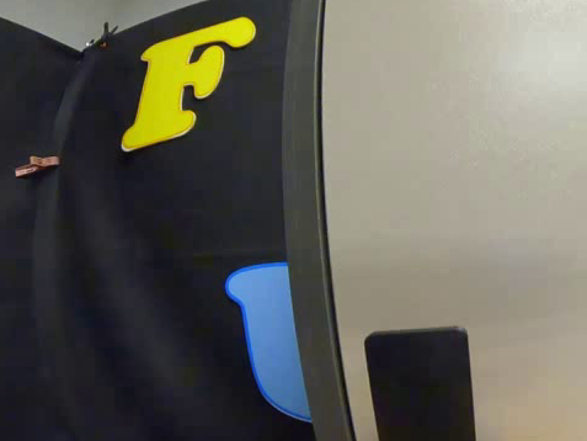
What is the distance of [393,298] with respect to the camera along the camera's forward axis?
0.130 metres

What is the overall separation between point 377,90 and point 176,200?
0.631 meters

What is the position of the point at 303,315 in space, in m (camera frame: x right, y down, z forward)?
(0.003, 0.038, 0.141)

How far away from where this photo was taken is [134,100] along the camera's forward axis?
821 mm

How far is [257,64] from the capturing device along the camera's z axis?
2.478 ft

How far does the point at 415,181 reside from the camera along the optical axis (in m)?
0.146

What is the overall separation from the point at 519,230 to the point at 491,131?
1.69 inches

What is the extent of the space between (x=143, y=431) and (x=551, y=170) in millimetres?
809

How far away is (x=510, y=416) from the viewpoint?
111 mm

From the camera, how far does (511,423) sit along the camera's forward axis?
11.0cm

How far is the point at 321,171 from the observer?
163 millimetres

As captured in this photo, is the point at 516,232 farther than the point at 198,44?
No

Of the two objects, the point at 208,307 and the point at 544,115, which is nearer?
the point at 544,115

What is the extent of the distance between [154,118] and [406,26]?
74.4 centimetres

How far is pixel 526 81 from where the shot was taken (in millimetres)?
127

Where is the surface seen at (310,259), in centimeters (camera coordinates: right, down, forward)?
(0.6, 1.6, 15.1)

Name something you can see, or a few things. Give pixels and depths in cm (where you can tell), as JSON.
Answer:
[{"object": "black booth cloth", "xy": [134, 352], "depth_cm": 68.2}, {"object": "black upright handle", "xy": [420, 426]}, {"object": "shoe cabinet door", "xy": [577, 143]}]
